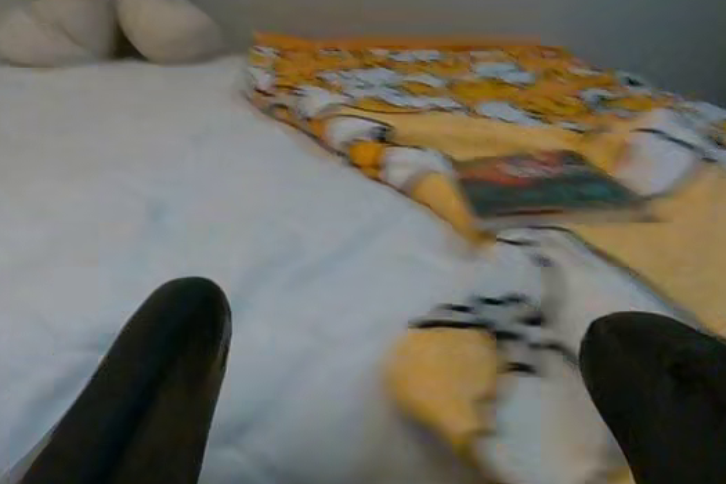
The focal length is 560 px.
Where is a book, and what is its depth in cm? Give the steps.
Pixel: (522, 188)
Edge pixels: (464, 194), (617, 181)
Size in pixels = √((617 − 464)² + (194 − 181)²) = 154 px
True size ≈ 13.3 cm
Distance from the camera = focal length × true size ÷ size in pixels = 560 × 13.3 ÷ 154 = 48.4 cm
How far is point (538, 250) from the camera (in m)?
0.40
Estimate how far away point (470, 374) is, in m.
0.33
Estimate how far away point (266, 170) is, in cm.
63.3
